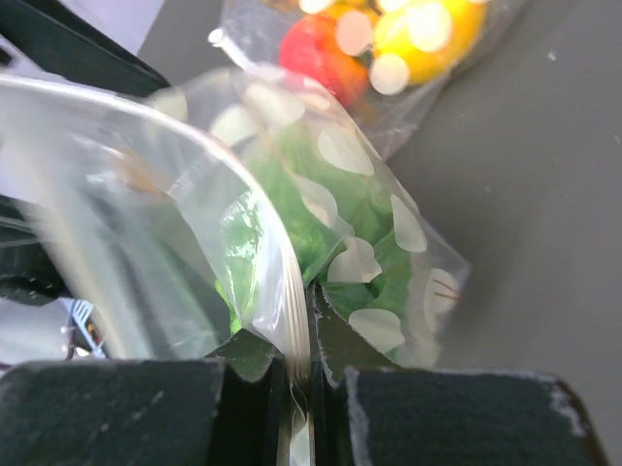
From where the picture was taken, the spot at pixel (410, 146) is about 313 mm away.
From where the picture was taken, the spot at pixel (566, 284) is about 233 mm away.
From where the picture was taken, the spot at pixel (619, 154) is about 234 mm away.
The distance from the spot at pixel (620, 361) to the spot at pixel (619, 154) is 125 mm.
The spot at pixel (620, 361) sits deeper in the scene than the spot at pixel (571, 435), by 180 mm.
